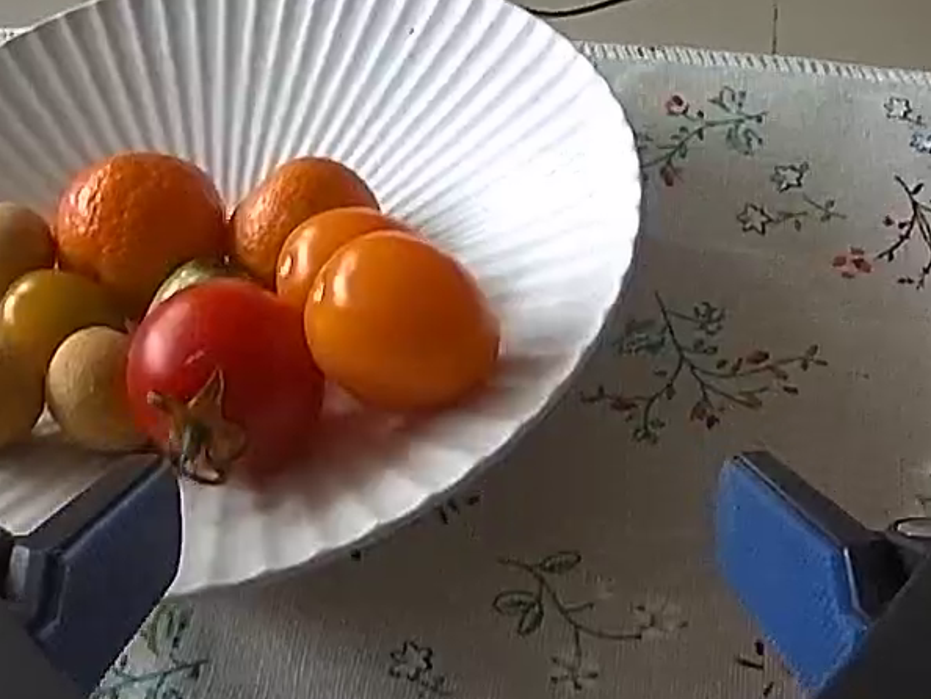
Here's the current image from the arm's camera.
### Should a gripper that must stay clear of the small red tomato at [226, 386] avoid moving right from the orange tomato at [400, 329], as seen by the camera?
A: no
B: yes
A

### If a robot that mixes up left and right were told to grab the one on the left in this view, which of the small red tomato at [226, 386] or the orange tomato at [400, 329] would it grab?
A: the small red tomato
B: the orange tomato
B

